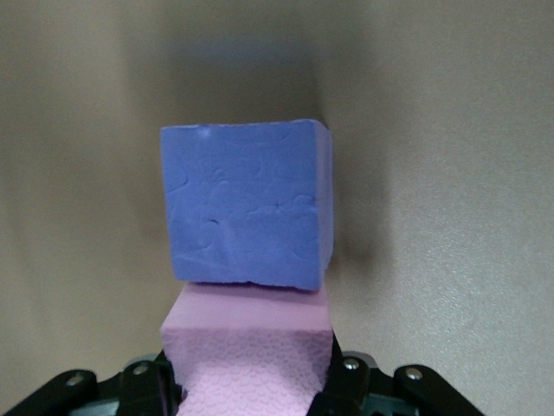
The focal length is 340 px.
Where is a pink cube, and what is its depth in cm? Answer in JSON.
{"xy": [249, 356], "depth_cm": 11.4}
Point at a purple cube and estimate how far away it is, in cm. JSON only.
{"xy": [248, 204], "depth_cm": 11.7}
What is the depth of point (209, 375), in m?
0.116
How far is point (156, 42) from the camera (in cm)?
18.3
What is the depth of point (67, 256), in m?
0.217
